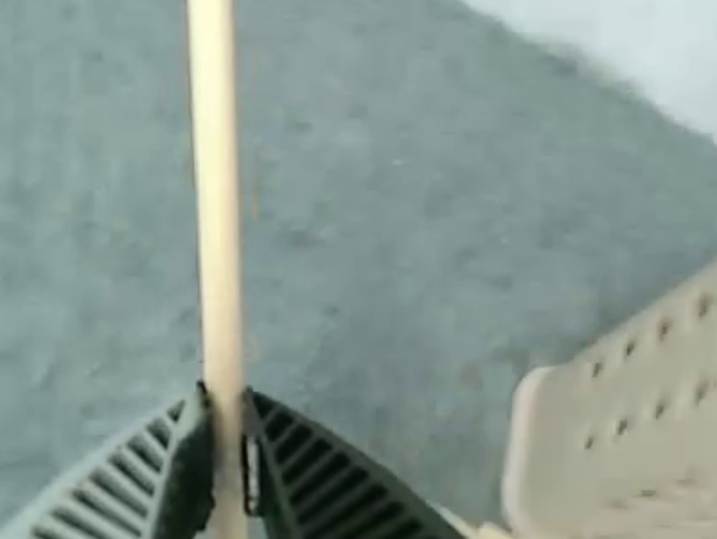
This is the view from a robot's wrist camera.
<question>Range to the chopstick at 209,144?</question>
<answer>around 12.3 centimeters</answer>
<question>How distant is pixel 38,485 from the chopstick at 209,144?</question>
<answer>around 14.8 centimeters</answer>
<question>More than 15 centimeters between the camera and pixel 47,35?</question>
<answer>yes</answer>
